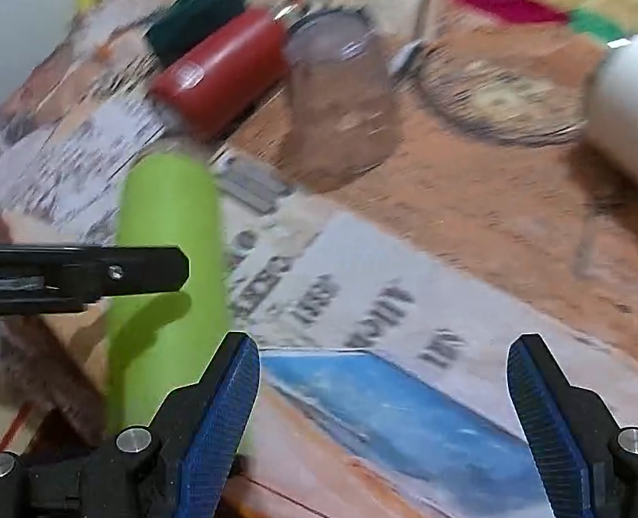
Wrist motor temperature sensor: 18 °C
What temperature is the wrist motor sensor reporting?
18 °C
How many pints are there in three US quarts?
6 pints
In this image, which is closer: point (463, 27) or the green cup at pixel (172, 207)?
green cup at pixel (172, 207)
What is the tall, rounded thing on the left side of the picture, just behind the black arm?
a lime green cylinder, like a cup
Which is the closer of the two, point (97, 202) or point (410, 471)?
point (410, 471)
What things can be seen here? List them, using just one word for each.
cups, glass, newspaper, gripper
Quick one: depth of point (154, 365), in millimetres? Digits only.
189
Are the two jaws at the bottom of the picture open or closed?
open, with a gap between
